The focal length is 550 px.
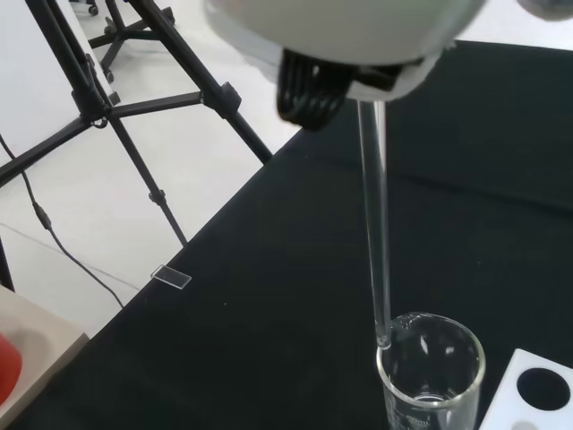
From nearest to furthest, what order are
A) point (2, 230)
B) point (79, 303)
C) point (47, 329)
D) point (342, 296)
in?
point (342, 296)
point (47, 329)
point (79, 303)
point (2, 230)

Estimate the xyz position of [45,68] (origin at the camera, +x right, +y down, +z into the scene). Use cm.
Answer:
(-95.8, -57.9, 216.9)

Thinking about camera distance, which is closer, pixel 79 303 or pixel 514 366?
pixel 514 366

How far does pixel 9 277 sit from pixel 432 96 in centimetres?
61.4

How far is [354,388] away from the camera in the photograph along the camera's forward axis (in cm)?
45.4

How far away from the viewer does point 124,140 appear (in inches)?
41.11

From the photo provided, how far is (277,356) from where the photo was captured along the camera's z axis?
491mm

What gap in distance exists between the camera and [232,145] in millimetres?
2035

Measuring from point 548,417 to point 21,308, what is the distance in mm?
520

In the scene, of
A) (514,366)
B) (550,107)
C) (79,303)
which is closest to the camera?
(514,366)

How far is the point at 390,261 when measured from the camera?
550 millimetres

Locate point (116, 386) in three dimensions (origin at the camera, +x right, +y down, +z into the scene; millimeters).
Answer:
(-156, 155, 498)

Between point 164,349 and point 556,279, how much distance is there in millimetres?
367

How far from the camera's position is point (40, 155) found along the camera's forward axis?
0.700 m

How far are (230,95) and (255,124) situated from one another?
1.391m

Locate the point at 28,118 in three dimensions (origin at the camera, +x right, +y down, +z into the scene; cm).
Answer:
(-102.7, -38.2, 217.3)

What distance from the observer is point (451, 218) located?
580mm

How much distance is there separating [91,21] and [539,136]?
10.226 ft

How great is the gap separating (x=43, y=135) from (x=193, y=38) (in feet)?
3.104

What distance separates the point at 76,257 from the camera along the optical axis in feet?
5.793

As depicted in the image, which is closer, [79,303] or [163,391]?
[163,391]

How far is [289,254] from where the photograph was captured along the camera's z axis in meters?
0.583

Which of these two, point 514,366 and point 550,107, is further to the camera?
point 550,107
